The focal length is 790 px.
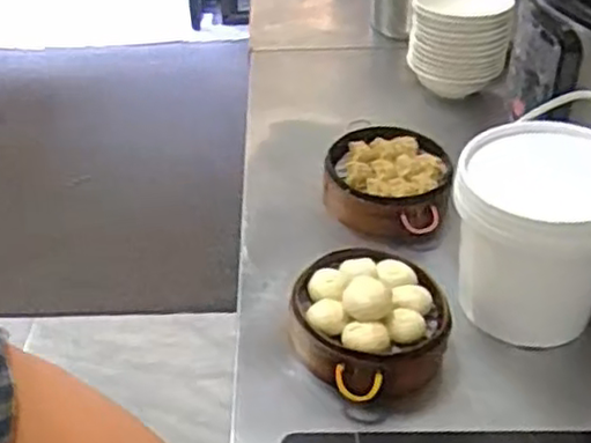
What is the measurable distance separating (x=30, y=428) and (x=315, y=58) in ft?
4.038

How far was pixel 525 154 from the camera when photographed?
2.950 feet

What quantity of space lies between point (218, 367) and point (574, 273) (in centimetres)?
128.6

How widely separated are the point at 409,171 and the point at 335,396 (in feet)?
1.204

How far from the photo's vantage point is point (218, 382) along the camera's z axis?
189.5 cm

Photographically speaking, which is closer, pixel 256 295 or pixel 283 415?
pixel 283 415

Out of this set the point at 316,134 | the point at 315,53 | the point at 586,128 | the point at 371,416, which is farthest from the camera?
the point at 316,134

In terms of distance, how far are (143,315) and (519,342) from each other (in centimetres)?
128.5

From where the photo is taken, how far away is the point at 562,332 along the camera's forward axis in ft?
2.921

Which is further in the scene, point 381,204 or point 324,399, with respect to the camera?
point 381,204

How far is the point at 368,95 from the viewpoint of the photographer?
157.2cm

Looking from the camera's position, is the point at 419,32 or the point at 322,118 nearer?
the point at 419,32

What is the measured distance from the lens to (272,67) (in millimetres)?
1542

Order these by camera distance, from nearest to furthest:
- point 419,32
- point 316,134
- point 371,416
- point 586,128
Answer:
1. point 371,416
2. point 586,128
3. point 419,32
4. point 316,134

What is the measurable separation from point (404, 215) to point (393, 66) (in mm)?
557

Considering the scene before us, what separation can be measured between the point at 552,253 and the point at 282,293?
0.962 feet

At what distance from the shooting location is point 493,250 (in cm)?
84.6

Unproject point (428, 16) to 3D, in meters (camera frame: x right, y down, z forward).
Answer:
(0.204, -0.317, 1.239)

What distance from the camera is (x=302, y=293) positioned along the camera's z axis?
911 millimetres

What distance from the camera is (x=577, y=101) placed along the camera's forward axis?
3.032 ft

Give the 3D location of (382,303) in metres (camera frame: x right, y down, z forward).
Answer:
(0.093, 0.089, 0.878)

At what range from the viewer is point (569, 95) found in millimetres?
927

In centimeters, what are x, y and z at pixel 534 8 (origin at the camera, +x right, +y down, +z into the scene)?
(29.9, -26.8, 101.7)
